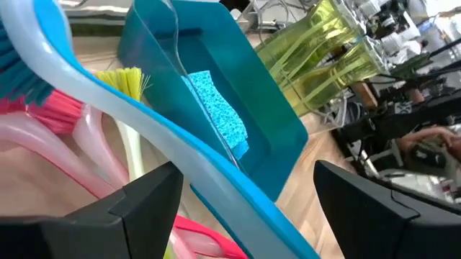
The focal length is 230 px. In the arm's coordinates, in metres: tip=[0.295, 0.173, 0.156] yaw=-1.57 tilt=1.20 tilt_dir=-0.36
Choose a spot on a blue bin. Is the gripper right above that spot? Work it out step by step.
Blue bin: at (215, 50)
Where the gripper would land: (125, 240)
Gap right in the image ≈ 0.045 m
Gap up in the image ≈ 0.305 m
Image right, in the arm's axes = (cos(yaw), sin(yaw)) = (cos(-1.57), sin(-1.57)) = (0.001, -1.000)
Image up, in the arm's axes = (-sin(yaw), cos(yaw)) = (1.000, 0.001)
Move = gap right × image right + gap up × image up = 0.045 × (0.001, -1.000) + 0.305 × (1.000, 0.001) = (0.305, -0.045) m
Goal = tip + move = (0.295, 0.173) + (0.305, -0.045) = (0.600, 0.128) m
Length of the move = √(0.305² + (-0.045)²) = 0.308 m
Lined up (within 0.02 m)? 0.308 ≥ 0.02, so no
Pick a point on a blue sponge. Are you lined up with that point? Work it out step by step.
Blue sponge: at (226, 119)
Where the gripper would land: (125, 240)
Gap right in the image ≈ 0.065 m
Gap up in the image ≈ 0.146 m
Image right, in the arm's axes = (cos(yaw), sin(yaw)) = (cos(-1.57), sin(-1.57)) = (0.001, -1.000)
Image up, in the arm's axes = (-sin(yaw), cos(yaw)) = (1.000, 0.001)
Move = gap right × image right + gap up × image up = 0.065 × (0.001, -1.000) + 0.146 × (1.000, 0.001) = (0.146, -0.065) m
Goal = tip + move = (0.295, 0.173) + (0.146, -0.065) = (0.441, 0.108) m
Length of the move = √(0.146² + (-0.065)²) = 0.160 m
Lined up (within 0.02 m)? 0.160 ≥ 0.02, so no
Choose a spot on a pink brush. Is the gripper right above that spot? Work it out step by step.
Pink brush: at (69, 117)
Where the gripper would land: (125, 240)
Gap right in the image ≈ -0.078 m
Gap up in the image ≈ 0.055 m
Image right, in the arm's axes = (cos(yaw), sin(yaw)) = (cos(-1.57), sin(-1.57)) = (0.001, -1.000)
Image up, in the arm's axes = (-sin(yaw), cos(yaw)) = (1.000, 0.001)
Move = gap right × image right + gap up × image up = -0.078 × (0.001, -1.000) + 0.055 × (1.000, 0.001) = (0.055, 0.078) m
Goal = tip + move = (0.295, 0.173) + (0.055, 0.078) = (0.350, 0.251) m
Length of the move = √(0.055² + 0.078²) = 0.095 m
Lined up (within 0.02 m)? 0.095 ≥ 0.02, so no
